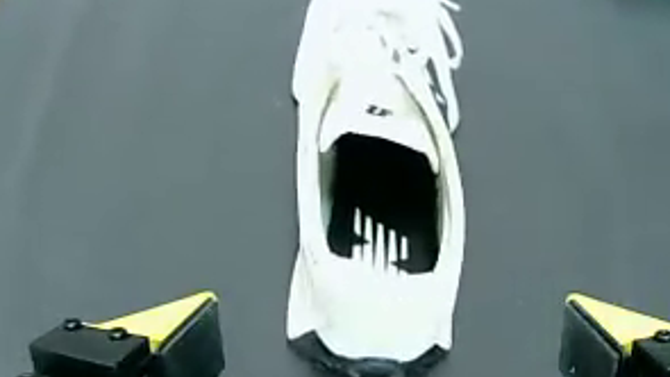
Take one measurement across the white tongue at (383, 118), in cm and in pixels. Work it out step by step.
Physical span ≈ 4.7 cm
Edges: (328, 108), (428, 126)
Span in the image = √((428 − 328)² + (126 − 108)²) = 102 px
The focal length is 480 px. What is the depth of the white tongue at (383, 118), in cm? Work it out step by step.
Depth = focal length × physical span / span in the image = 480 × 4.7 / 102 = 22.1 cm
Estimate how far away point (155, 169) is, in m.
0.294
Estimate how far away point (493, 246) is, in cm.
28.7
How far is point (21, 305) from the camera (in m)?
0.229
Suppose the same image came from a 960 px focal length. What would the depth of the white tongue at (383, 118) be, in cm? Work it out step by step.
Depth = focal length × physical span / span in the image = 960 × 4.7 / 102 = 44.2 cm
